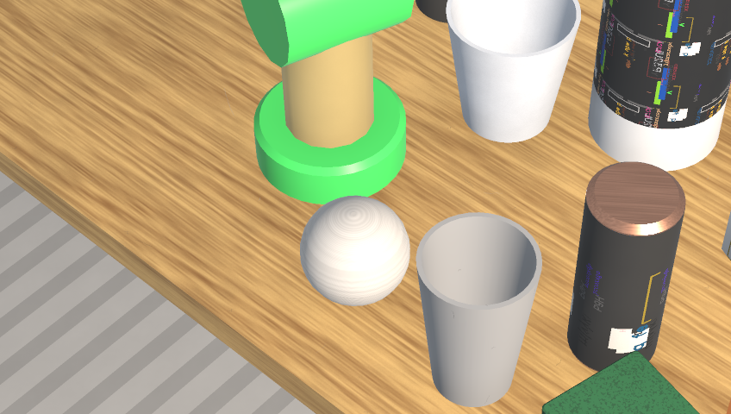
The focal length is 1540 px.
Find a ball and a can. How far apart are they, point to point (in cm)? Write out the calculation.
Ball: pixel (354, 250), depth ≈ 89.5 cm
Can: pixel (624, 262), depth ≈ 82.4 cm
Offset across the image ≈ 14.5 cm
Depth offset = 89.5 - 82.4 = 7.1 cm
Straight-line distance = √(offset across the image² + depth offset²) = √(14.5² + 7.1²) = 16.1 cm
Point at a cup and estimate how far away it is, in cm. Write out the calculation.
Pixel: (476, 277)
Edge pixels: (424, 316), (533, 301)
Size in the image = √((533 - 424)² + (316 - 301)²) = 110 px
Physical size ≈ 6.1 cm
Distance from the camera = focal length · physical size / size in the image = 1540 · 6.1 / 110 = 85.4 cm
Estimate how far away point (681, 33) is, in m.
0.921
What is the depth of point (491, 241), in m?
0.859
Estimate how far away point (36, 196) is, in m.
1.038
